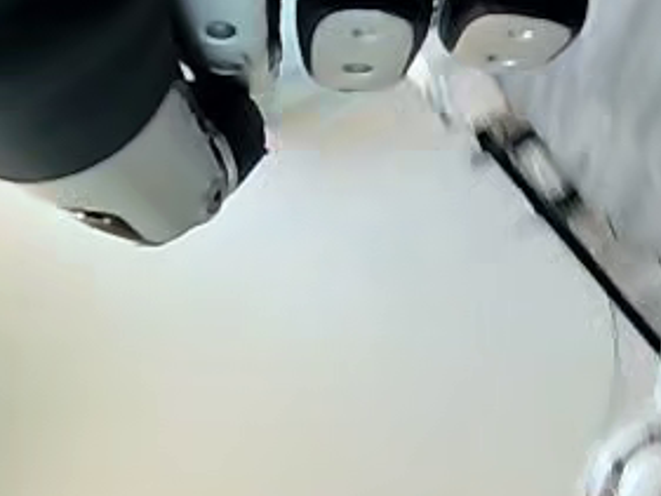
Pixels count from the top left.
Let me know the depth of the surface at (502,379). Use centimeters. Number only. 146.6
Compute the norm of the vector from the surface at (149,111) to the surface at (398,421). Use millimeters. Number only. 1423
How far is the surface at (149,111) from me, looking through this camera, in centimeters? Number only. 8.6
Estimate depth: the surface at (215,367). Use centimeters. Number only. 150.6
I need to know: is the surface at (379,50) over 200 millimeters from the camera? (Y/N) N
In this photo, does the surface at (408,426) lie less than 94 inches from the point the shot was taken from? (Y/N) Y
